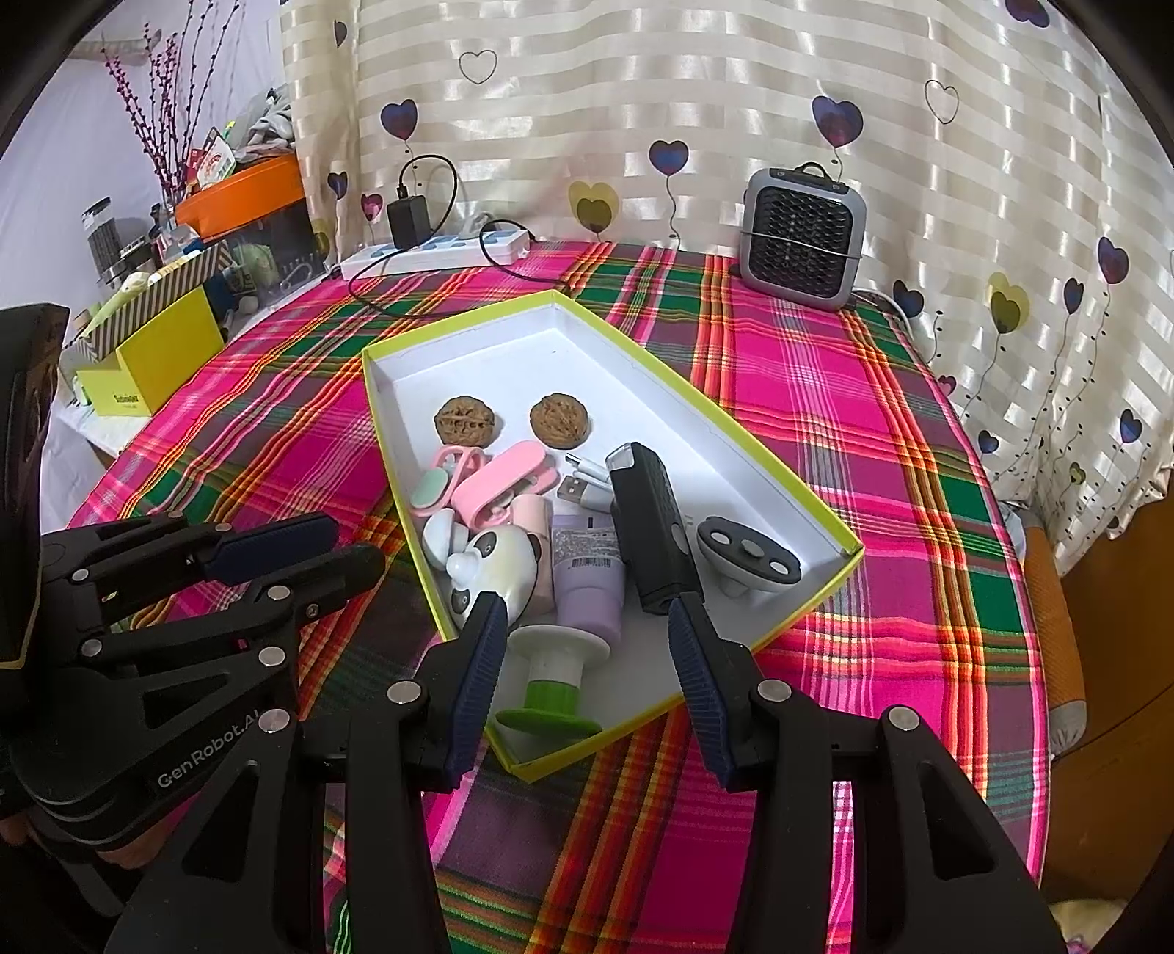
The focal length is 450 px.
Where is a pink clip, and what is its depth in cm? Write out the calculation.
Position in the image: (523, 465)
Edges: (460, 518), (546, 455)
Apparent size = sqrt((546 - 460)^2 + (518 - 455)^2) = 107 px
True size: about 4.7 cm
Depth = focal length * true size / apparent size = 450 * 4.7 / 107 = 19.8 cm
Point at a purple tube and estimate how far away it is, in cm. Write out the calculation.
Position in the image: (588, 568)
Edges: (554, 582), (623, 579)
Apparent size = sqrt((623 - 554)^2 + (582 - 579)^2) = 69 px
True size: about 2.5 cm
Depth = focal length * true size / apparent size = 450 * 2.5 / 69 = 16.3 cm
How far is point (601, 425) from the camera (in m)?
0.254
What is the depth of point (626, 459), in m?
0.181
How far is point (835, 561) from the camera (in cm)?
16.5
